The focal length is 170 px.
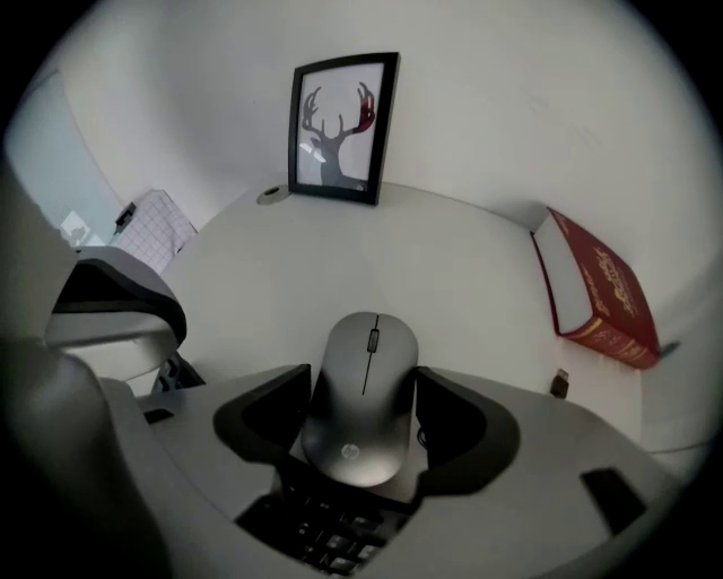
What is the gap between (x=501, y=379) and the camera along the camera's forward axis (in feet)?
0.33

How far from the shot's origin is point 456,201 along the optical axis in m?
0.22

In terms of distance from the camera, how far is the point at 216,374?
0.11m

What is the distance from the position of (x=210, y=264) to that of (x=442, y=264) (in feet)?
0.90

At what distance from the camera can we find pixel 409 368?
8.7 cm

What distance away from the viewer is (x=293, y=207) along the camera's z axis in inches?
8.91

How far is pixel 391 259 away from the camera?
0.538 ft

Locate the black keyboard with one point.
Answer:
[322, 537]

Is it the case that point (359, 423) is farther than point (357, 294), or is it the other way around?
point (357, 294)

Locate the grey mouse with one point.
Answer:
[359,421]

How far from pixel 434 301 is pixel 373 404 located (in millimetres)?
96

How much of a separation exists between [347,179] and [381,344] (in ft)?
0.70

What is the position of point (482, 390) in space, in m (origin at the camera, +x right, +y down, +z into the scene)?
(0.046, 0.040, 0.051)

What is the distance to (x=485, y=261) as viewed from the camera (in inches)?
6.32

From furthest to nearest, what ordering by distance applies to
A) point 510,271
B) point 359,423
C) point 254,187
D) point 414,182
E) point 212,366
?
point 254,187 → point 414,182 → point 510,271 → point 212,366 → point 359,423

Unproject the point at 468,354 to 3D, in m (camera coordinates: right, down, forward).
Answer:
(0.081, 0.051, 0.113)

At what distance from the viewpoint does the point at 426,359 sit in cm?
11.3

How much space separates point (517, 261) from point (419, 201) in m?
0.15

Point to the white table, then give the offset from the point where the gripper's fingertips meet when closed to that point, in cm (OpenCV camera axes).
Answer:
(339, 255), offset (-1.6, -8.5, 6.3)

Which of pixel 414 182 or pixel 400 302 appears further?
pixel 414 182
